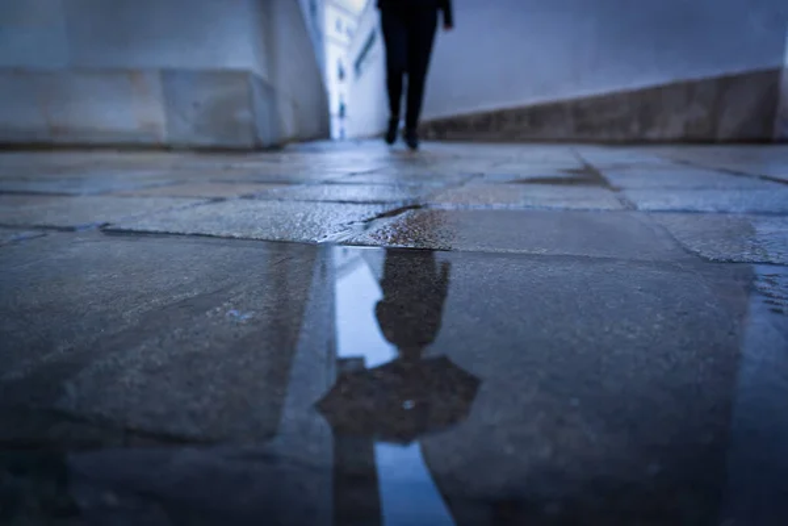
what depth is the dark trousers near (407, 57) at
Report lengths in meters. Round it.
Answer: The dark trousers near (407, 57) is at a depth of 4.05 meters.
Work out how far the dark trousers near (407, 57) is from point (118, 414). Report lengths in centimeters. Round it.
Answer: The distance separating the dark trousers near (407, 57) and point (118, 414) is roughly 354 centimeters.
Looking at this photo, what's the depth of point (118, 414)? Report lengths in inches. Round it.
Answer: Measured from the camera, point (118, 414) is 35 inches away.
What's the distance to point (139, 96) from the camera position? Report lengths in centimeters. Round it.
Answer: In camera coordinates, point (139, 96) has a depth of 460 centimeters.
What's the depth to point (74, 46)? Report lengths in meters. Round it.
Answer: From the lens, point (74, 46) is about 4.46 meters away.
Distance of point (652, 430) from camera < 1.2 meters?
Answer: Yes.
